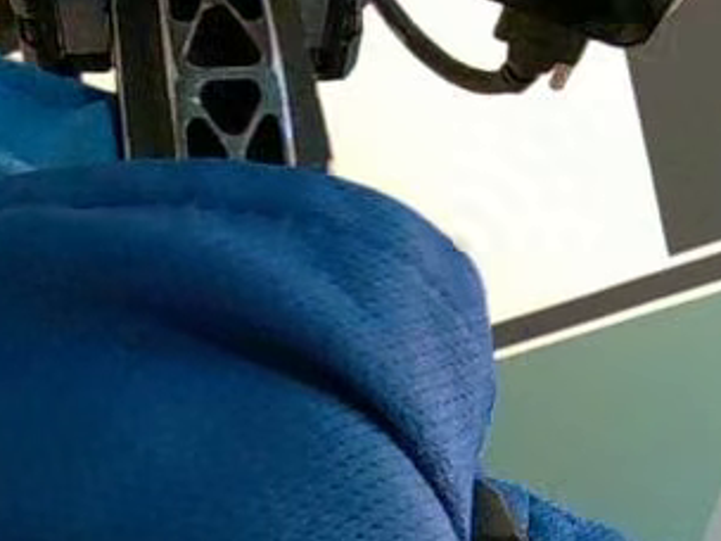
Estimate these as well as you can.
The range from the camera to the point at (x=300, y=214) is 7.4 centimeters.
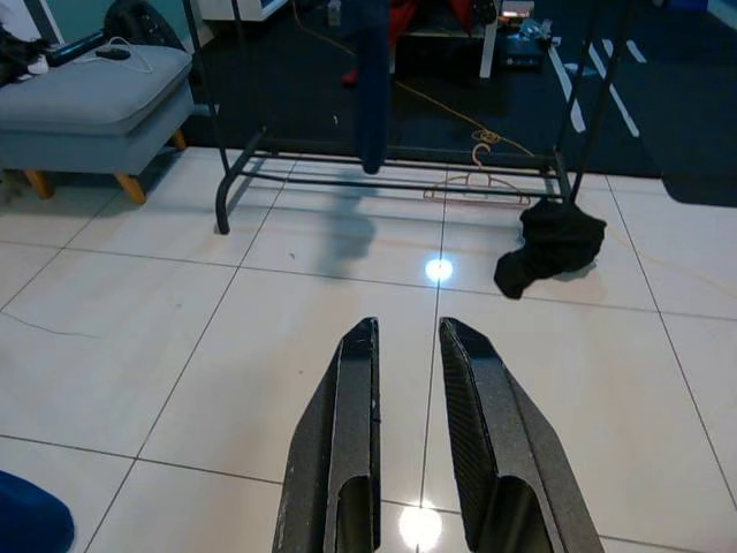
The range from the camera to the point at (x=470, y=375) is 8.5 centimeters.
